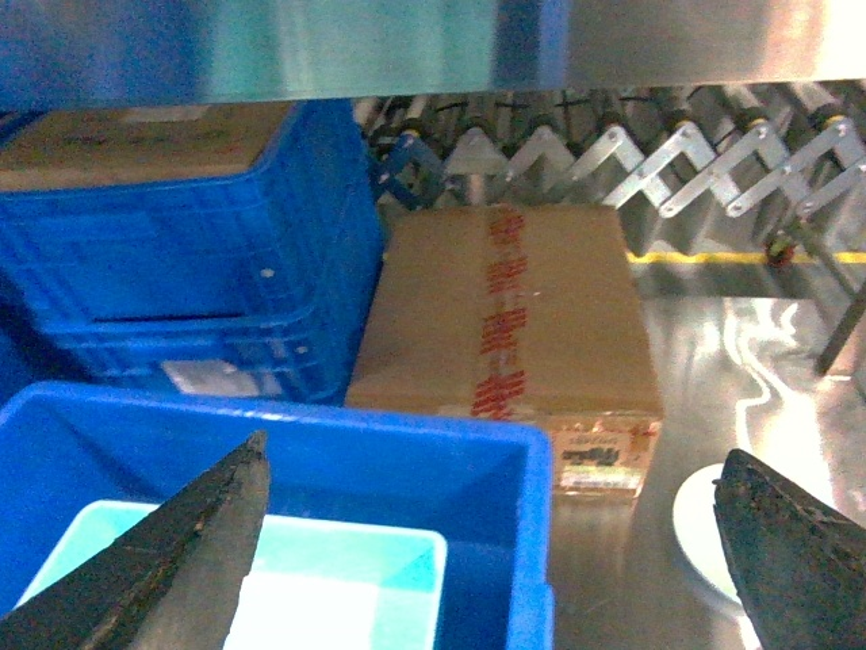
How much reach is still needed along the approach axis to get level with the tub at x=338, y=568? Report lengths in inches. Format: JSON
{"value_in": 9.3}
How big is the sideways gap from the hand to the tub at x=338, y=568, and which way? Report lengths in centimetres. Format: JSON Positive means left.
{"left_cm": 10.5}
